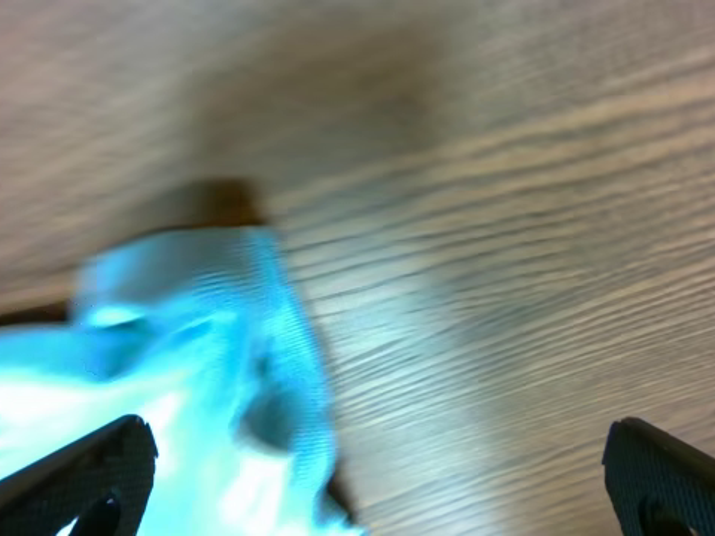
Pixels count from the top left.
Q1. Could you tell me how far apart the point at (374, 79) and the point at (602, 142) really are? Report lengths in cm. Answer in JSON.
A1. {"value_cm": 8.0}

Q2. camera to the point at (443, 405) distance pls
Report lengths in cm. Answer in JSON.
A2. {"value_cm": 21.4}

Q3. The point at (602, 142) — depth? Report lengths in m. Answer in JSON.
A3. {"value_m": 0.159}

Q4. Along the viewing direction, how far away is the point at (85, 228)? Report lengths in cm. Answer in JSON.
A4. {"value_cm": 16.8}

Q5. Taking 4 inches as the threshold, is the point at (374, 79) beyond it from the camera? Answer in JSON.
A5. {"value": true}

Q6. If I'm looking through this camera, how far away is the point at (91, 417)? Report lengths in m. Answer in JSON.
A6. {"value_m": 0.199}

